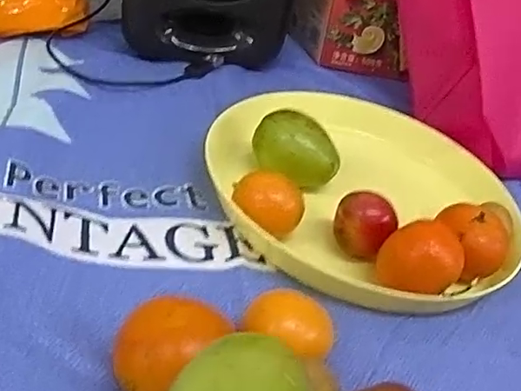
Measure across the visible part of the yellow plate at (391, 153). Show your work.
Actual span ~ 17.9 cm
Edge pixels: (207, 134), (517, 272)
Apparent span = sqrt((517 - 207)**2 + (272 - 134)**2) = 339 px
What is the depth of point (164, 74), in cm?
43.4
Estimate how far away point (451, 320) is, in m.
0.293
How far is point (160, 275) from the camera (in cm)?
28.2
